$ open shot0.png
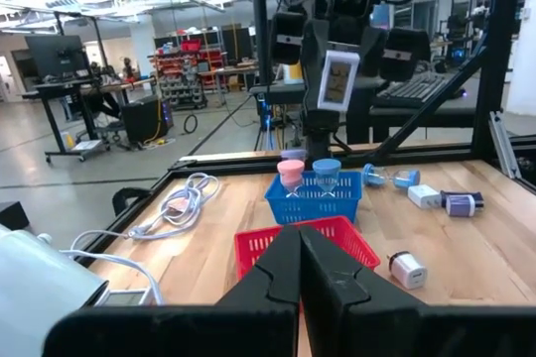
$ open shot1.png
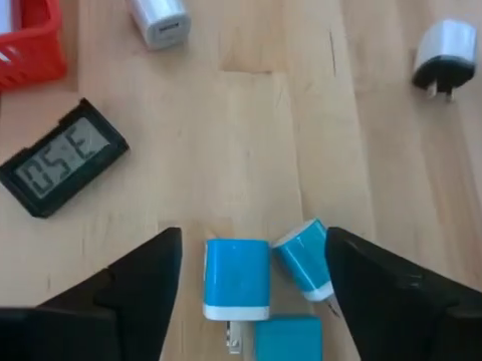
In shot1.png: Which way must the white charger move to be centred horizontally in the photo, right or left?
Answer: right
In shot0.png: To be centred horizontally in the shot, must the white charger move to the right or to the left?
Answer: left
